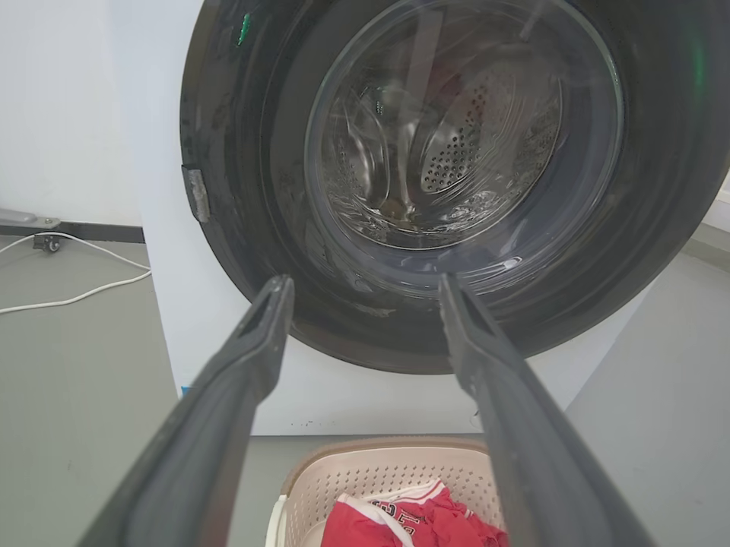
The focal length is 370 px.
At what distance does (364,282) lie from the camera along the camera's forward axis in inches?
16.53

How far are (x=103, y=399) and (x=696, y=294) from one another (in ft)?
5.52

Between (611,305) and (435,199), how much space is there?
9.36 inches

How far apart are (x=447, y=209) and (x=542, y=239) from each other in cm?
11.4

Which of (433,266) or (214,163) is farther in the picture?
(433,266)

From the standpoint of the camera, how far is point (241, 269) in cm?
37.3

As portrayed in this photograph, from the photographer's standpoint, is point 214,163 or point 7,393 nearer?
point 214,163

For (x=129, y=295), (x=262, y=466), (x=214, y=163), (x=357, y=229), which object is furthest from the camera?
(x=129, y=295)

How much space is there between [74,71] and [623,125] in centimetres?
106.0

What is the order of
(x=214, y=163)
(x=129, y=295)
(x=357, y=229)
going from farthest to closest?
(x=129, y=295) → (x=357, y=229) → (x=214, y=163)

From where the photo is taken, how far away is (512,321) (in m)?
0.44

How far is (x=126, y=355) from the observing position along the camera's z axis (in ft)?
2.48

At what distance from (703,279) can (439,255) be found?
4.541 ft

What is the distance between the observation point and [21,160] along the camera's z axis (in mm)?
921

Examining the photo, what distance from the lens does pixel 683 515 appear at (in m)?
0.59

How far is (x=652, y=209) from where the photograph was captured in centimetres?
36.0

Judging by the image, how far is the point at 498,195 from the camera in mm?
434

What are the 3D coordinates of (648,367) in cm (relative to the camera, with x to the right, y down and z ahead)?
(69.6, 23.2, 88.8)

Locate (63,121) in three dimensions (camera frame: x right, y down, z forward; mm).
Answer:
(-727, -366, 877)

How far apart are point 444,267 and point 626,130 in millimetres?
230

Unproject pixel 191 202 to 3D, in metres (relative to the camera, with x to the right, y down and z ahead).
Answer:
(-0.151, -0.062, 0.324)

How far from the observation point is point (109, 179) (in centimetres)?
97.6
